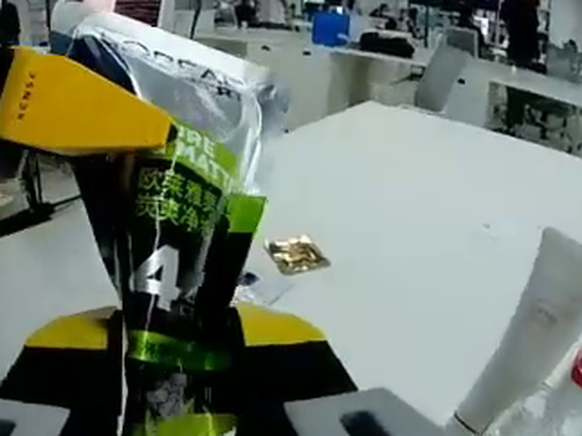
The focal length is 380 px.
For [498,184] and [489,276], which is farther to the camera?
[498,184]

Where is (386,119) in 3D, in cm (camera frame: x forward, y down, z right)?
(103.4, -25.9, 27.9)

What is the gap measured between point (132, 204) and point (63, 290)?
0.347 metres

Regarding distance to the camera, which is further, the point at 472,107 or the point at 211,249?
the point at 472,107

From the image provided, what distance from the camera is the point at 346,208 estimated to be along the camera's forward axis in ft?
1.947

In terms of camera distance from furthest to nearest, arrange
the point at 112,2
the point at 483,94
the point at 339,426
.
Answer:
the point at 483,94
the point at 112,2
the point at 339,426

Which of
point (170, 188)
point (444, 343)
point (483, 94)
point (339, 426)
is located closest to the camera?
point (339, 426)

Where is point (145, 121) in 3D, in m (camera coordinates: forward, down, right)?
(0.099, -0.027, -0.041)

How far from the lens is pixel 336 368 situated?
88 mm

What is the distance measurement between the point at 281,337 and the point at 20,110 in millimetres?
97

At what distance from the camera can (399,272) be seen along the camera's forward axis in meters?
0.461

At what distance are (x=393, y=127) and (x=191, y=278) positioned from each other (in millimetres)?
957

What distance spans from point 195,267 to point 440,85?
85.88 inches

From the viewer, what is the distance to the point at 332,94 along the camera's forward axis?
2.742 m

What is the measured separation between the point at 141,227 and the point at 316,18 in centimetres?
298.2

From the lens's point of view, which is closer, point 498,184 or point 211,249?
point 211,249

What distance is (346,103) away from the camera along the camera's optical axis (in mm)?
2953

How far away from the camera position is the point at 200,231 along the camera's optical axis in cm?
11.2

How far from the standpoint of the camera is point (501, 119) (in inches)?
132.40

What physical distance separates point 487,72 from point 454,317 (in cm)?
237.9

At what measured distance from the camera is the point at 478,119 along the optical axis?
2.165m

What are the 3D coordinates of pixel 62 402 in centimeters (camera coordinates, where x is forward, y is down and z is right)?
(6.1, 4.0, -4.1)

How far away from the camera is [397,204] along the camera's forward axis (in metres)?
0.611
